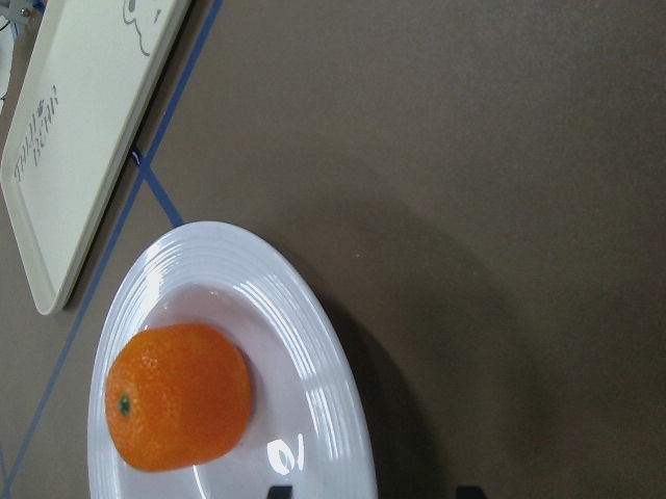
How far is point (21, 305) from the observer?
50.9 cm

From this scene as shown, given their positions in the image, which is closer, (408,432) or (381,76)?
(408,432)

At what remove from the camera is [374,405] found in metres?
0.200

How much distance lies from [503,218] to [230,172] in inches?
6.53

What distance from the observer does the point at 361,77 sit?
22.0cm

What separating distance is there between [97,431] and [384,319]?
0.673 ft

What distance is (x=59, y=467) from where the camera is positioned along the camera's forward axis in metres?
0.411

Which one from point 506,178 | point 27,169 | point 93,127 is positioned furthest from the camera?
point 27,169

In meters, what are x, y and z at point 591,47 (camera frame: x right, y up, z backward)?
(0.083, 0.065, -0.155)

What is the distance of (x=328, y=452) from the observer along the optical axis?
0.552 ft

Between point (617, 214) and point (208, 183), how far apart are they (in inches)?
8.74

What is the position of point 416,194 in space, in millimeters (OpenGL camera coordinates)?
(33, 22, -195)

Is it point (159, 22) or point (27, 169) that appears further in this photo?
point (27, 169)

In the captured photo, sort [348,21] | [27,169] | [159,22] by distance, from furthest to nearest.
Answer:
[27,169], [159,22], [348,21]

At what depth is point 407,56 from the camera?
20.3 centimetres

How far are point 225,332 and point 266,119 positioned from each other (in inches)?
4.57

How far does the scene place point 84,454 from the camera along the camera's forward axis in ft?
1.249

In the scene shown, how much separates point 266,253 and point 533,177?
4.14 inches

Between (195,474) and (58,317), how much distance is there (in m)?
0.263

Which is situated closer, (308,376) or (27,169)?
(308,376)

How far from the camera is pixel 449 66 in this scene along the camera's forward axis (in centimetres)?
19.0

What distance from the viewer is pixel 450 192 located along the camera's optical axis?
0.185 metres

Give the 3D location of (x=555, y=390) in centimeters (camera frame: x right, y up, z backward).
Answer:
(7.1, -4.6, -15.4)
